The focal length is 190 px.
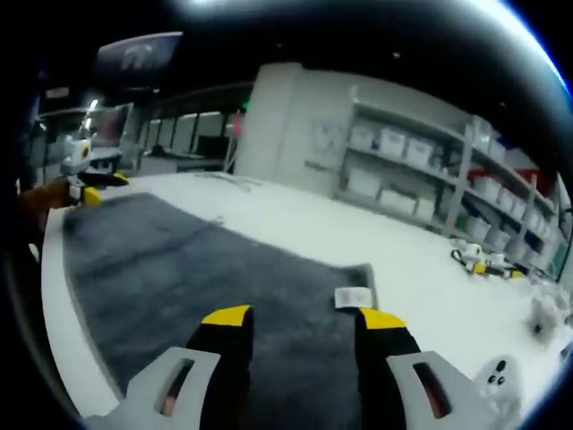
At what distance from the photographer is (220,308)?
18.2 cm

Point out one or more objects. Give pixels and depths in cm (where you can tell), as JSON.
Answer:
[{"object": "white controller", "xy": [497, 376]}, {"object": "towel", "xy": [197, 269], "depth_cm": 23.4}]

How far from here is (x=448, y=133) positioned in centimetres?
150.7

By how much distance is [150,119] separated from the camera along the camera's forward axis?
4.220 meters

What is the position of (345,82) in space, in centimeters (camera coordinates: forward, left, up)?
(226.8, -71.9, 214.9)

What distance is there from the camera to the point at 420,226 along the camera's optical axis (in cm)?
231.2

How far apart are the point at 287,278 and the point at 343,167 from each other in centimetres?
257.2

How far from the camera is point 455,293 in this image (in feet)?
0.991

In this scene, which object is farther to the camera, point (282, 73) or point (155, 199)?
point (282, 73)

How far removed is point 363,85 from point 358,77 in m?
0.168

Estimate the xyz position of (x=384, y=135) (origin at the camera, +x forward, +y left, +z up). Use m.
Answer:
(1.746, -0.931, 0.943)

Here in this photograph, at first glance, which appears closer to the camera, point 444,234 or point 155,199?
point 155,199

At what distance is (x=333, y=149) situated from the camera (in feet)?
8.490

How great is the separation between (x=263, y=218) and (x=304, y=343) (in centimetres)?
39.3

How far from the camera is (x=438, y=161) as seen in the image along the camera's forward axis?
2078mm

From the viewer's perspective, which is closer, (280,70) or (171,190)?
(171,190)

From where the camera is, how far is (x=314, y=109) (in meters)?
2.515

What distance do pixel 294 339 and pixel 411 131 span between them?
2.850 m
